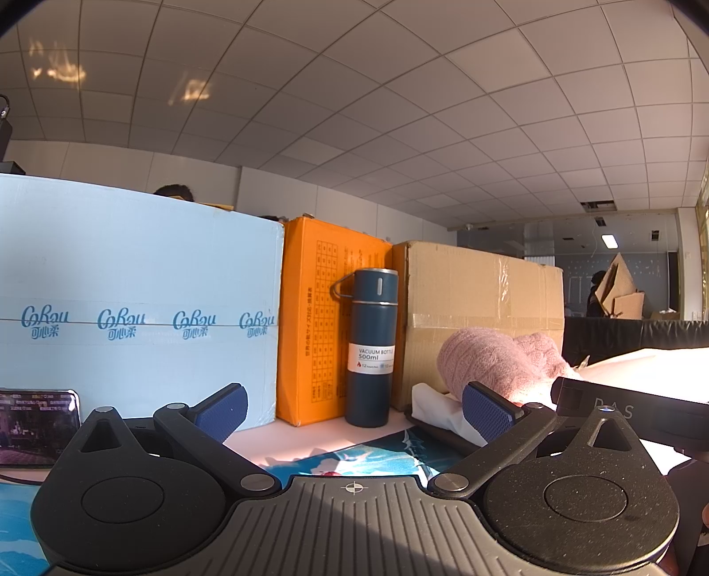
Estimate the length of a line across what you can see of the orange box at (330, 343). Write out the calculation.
Actual size ≈ 27.8 cm
Edges: (326, 419), (338, 226)
Size in pixels = √((338 − 326)² + (419 − 226)²) = 193 px
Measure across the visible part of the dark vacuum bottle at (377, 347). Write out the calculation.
Actual size ≈ 6.2 cm
Edges: (349, 346), (394, 349)
Size in pixels = √((394 − 349)² + (349 − 346)²) = 45 px
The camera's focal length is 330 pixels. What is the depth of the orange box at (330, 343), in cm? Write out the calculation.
Depth = focal length × actual size ÷ size in pixels = 330 × 27.8 ÷ 193 = 47.5 cm
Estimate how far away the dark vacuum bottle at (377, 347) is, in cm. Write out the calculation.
Depth = focal length × actual size ÷ size in pixels = 330 × 6.2 ÷ 45 = 45.5 cm
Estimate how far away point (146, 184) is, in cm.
310.6
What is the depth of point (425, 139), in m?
2.996
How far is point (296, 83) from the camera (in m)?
2.161
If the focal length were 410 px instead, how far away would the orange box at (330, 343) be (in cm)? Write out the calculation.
Depth = focal length × actual size ÷ size in pixels = 410 × 27.8 ÷ 193 = 59.1 cm
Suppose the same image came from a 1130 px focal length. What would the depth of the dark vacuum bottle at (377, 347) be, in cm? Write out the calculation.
Depth = focal length × actual size ÷ size in pixels = 1130 × 6.2 ÷ 45 = 155.7 cm
